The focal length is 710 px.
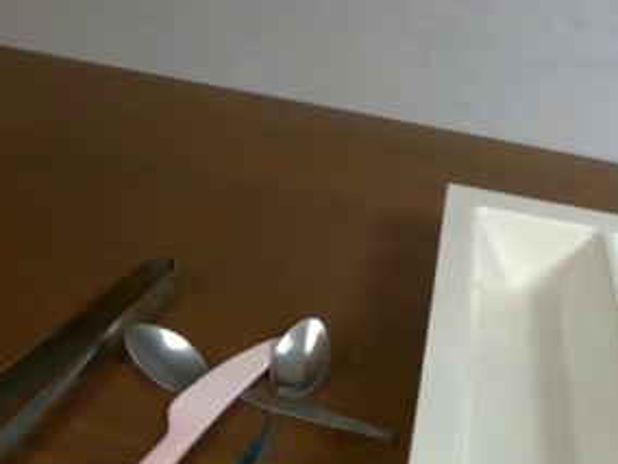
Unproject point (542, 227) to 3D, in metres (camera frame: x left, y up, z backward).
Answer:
(-0.133, 0.002, -0.393)

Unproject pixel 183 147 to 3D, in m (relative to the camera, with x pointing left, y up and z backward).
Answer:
(0.091, 0.062, -0.543)

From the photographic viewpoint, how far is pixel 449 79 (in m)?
0.589

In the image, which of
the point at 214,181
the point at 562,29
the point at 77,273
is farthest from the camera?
the point at 562,29

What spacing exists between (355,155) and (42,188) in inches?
8.80

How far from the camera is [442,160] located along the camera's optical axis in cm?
55.9

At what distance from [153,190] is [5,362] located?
0.578 feet

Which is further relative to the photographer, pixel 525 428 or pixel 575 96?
pixel 575 96

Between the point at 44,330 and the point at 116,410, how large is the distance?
7.0 cm

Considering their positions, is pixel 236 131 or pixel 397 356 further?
pixel 236 131

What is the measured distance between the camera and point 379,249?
0.443 meters

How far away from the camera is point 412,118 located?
61.4 cm

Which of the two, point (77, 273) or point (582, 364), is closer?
point (582, 364)

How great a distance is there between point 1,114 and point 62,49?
133 millimetres

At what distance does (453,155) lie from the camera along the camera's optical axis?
22.38 inches

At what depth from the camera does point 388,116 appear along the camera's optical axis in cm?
61.9

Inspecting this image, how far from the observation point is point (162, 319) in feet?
1.227

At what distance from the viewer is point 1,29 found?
681 millimetres

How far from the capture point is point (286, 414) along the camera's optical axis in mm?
319

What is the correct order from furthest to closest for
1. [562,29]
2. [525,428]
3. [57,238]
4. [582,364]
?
[562,29], [57,238], [582,364], [525,428]

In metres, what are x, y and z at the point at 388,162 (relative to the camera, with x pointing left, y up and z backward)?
(-0.062, 0.053, -0.548)

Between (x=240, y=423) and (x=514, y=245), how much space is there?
189 mm

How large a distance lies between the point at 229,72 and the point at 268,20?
61 millimetres
